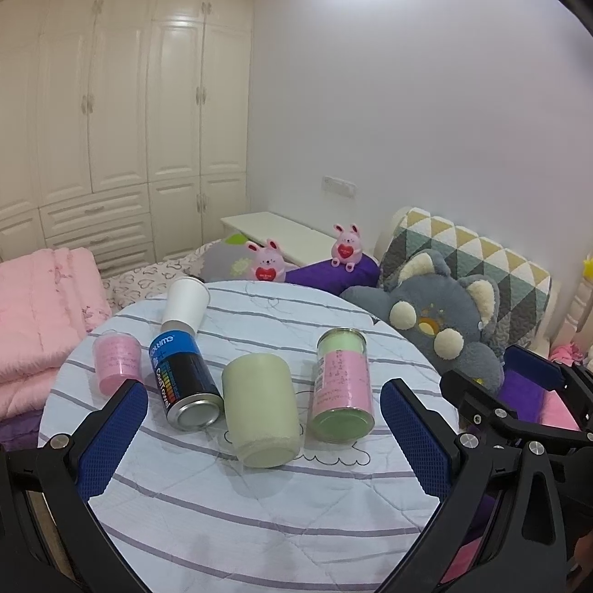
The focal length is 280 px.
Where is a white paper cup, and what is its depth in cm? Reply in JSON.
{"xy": [186, 301], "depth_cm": 40.2}
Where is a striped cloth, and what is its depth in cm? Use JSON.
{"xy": [250, 525], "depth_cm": 19.2}
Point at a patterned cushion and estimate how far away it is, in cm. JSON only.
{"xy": [474, 256], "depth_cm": 75.5}
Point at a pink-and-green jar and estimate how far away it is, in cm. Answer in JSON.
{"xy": [342, 386], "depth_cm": 26.8}
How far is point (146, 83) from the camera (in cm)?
129.9
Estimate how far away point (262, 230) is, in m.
1.63
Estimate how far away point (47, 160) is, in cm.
119.9
